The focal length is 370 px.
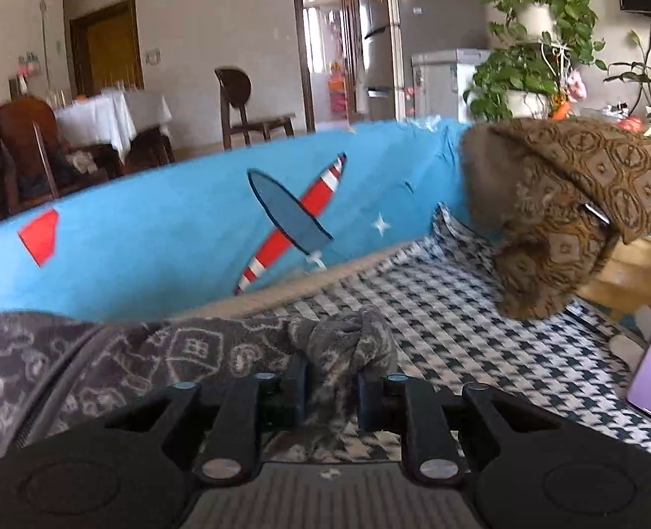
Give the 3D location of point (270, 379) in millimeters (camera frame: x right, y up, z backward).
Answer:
(-14, -30, -93)

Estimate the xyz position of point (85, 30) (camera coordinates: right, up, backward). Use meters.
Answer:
(-2.620, 2.578, -2.786)

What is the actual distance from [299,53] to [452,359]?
12.679 feet

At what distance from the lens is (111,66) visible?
120.95 inches

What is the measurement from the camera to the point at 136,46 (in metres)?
3.041

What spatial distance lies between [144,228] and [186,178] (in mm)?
73

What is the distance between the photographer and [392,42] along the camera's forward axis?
1625 mm

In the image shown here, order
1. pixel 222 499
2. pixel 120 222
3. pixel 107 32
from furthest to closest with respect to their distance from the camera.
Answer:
pixel 107 32, pixel 120 222, pixel 222 499

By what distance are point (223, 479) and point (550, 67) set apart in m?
1.401

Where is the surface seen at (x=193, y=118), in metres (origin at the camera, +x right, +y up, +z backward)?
(-1.367, 1.511, -3.456)

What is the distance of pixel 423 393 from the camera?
8.4 cm

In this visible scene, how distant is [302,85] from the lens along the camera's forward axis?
355.5 centimetres

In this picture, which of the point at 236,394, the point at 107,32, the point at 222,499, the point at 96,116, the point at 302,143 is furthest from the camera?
the point at 107,32

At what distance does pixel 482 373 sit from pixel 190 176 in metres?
0.359

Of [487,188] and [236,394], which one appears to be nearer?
[236,394]

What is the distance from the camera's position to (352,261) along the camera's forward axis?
46.1 cm

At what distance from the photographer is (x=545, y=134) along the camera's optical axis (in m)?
0.303

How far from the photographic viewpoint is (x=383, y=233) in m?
0.475

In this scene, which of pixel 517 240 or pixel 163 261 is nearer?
pixel 517 240

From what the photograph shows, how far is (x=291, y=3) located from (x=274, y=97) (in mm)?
1069

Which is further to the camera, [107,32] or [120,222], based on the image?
[107,32]

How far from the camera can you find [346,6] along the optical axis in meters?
3.266

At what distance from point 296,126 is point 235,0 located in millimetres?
1564
